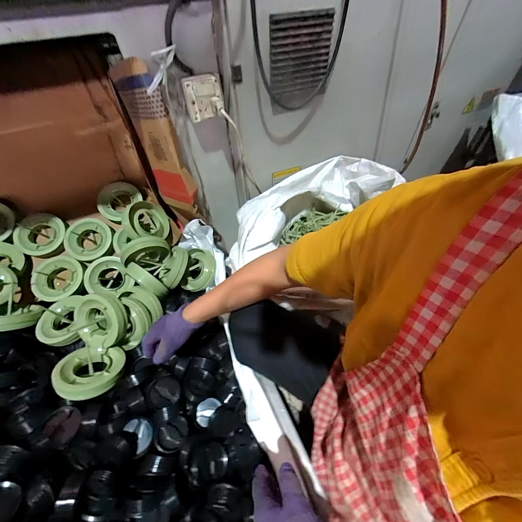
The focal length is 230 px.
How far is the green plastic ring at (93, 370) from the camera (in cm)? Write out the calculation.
Edges: (51, 372), (122, 372)
Physical size: about 16.3 cm
Size in the image = 122 - 51 = 71 px
Distance = focal length * physical size / size in the image = 230 * 16.3 / 71 = 52.8 cm
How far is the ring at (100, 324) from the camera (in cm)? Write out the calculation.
Edges: (99, 294), (99, 348)
Physical size: about 13.6 cm
Size in the image = 348 - 294 = 54 px
Distance = focal length * physical size / size in the image = 230 * 13.6 / 54 = 57.9 cm
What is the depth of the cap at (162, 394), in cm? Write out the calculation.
Edges: (147, 390), (180, 390)
Physical size: about 7.7 cm
Size in the image = 180 - 147 = 33 px
Distance = focal length * physical size / size in the image = 230 * 7.7 / 33 = 53.7 cm
